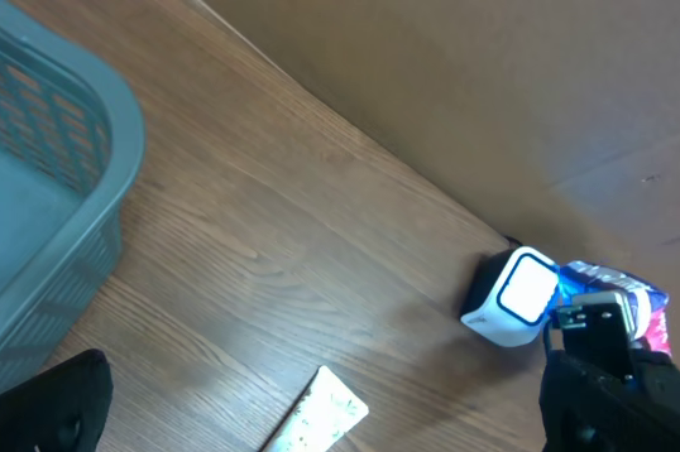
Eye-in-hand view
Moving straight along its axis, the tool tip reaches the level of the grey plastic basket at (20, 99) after 25.5 cm.
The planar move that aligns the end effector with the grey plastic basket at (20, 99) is 23.2 cm left and 2.4 cm up.
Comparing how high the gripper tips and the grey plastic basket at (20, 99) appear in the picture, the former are lower.
